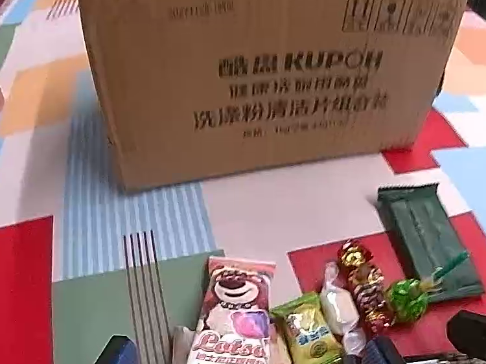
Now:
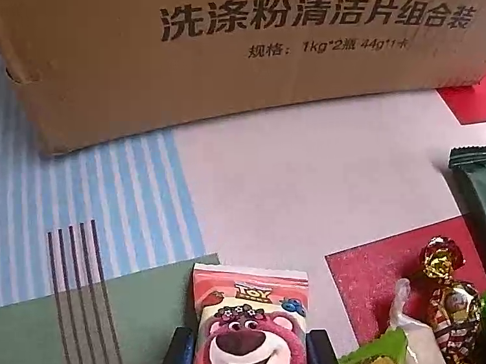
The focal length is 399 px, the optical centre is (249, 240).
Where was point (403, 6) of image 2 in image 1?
[334, 100]
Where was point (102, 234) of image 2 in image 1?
[156, 237]
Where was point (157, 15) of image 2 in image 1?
[192, 116]
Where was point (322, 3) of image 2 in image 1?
[282, 104]
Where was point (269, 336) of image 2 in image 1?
[247, 283]
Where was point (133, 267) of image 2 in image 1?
[174, 255]
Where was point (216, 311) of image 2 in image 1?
[219, 272]
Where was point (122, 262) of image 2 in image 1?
[167, 252]
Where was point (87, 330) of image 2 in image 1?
[145, 287]
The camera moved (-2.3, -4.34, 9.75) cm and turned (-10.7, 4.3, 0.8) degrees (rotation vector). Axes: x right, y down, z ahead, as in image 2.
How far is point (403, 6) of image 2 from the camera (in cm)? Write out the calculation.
In image 1: (334, 100)
Lens distortion: too large to triangulate
Depth ≈ 12.3 cm
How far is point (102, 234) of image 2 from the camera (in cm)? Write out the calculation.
In image 1: (156, 237)
Lens distortion: too large to triangulate
Depth ≈ 13.8 cm
